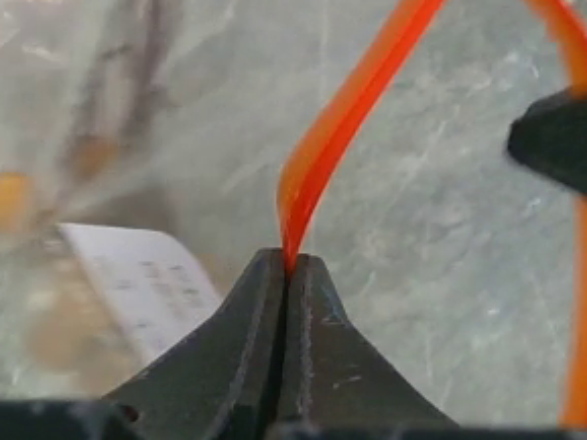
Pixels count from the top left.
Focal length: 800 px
Would you say the food seen at x=98, y=120 lies more than 23 centimeters from where the camera is?
A. Yes B. No
A
Would you say point x=388, y=270 lies more than 60 centimeters from where the camera is?
A. Yes B. No
B
Would you say point x=55, y=159 lies more than 25 centimeters from where the camera is?
A. No B. Yes
B
Would you say point x=409, y=128 lies more than 20 centimeters from where the camera is?
A. No B. Yes
B
